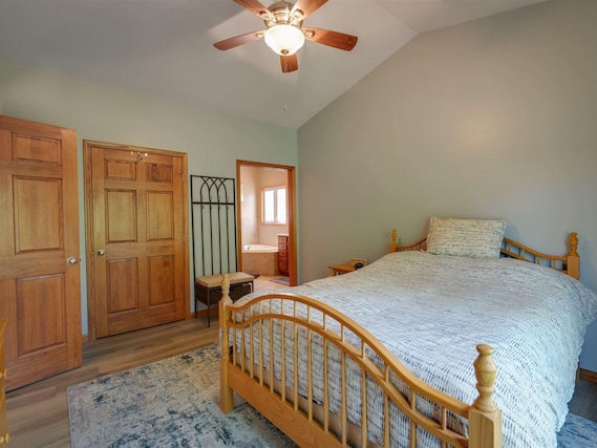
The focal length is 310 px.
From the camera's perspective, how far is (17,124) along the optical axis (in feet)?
7.74

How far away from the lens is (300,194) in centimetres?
482

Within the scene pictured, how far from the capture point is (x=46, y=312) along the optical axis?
8.23 ft

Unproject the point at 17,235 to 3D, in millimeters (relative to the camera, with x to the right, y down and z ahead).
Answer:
(-2059, 85, 2378)

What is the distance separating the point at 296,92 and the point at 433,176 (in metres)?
1.95

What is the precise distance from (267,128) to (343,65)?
55.6 inches

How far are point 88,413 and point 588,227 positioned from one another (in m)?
3.73

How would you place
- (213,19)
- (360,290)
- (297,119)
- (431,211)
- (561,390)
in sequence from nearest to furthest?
(561,390) → (360,290) → (213,19) → (431,211) → (297,119)

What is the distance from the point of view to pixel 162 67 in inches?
122

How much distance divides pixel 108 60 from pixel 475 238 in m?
3.61

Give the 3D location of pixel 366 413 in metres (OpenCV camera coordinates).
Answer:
(0.26, 0.72, 1.17)

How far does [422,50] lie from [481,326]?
2968 millimetres

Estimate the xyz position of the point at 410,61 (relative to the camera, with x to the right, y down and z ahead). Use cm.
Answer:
(121, -175, 331)

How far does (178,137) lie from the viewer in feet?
12.1

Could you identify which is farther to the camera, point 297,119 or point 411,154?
point 297,119

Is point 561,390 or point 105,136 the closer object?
point 561,390

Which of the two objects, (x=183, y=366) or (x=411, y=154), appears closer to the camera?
(x=183, y=366)

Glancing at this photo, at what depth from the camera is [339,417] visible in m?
1.31

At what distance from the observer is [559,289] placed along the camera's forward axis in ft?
6.56

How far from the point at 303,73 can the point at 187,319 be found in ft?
10.4

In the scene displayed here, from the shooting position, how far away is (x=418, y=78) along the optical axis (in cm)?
326

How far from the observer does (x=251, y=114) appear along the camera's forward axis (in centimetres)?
417

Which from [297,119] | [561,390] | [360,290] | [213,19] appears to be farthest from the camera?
[297,119]
